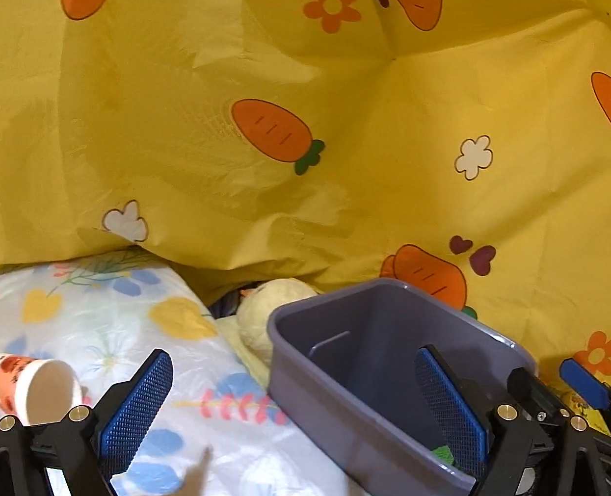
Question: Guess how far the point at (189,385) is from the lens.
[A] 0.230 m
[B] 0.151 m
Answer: A

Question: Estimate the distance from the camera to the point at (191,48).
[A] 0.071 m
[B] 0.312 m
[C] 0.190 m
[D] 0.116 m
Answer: B

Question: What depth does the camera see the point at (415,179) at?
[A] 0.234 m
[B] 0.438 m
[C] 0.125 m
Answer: B

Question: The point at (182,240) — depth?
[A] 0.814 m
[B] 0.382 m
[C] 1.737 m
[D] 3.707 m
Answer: B

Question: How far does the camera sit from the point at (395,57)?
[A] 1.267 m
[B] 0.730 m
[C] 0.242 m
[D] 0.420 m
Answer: D

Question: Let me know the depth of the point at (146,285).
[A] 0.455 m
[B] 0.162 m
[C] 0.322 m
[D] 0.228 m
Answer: C

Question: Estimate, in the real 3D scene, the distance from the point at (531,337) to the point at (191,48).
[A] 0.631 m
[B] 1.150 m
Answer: A

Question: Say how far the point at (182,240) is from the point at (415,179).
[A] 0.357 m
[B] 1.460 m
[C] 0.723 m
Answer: A

